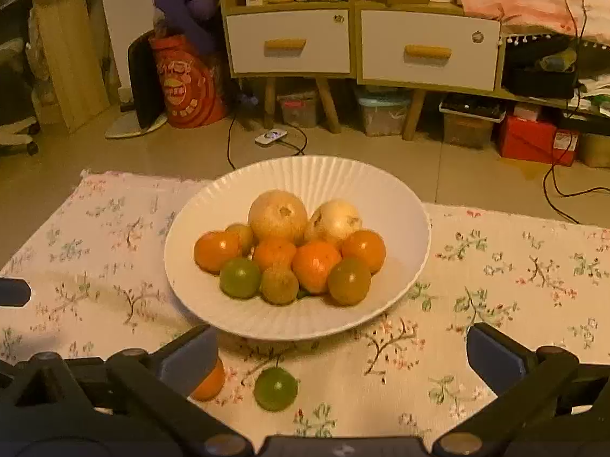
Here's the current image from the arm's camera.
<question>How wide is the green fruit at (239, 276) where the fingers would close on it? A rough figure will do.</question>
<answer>Just about 30 mm.</answer>
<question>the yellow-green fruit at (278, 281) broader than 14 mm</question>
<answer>Yes</answer>
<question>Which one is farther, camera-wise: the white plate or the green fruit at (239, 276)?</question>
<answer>The white plate is the farther one.</answer>
